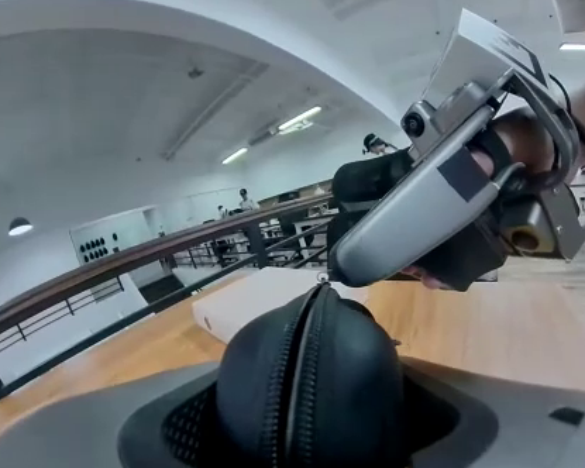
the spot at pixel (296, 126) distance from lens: 4.48 m
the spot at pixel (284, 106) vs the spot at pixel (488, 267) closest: the spot at pixel (488, 267)
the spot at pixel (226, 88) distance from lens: 3.24 m
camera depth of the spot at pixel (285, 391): 0.07 m
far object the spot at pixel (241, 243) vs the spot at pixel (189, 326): the spot at pixel (241, 243)
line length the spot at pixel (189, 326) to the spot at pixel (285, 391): 0.52 m
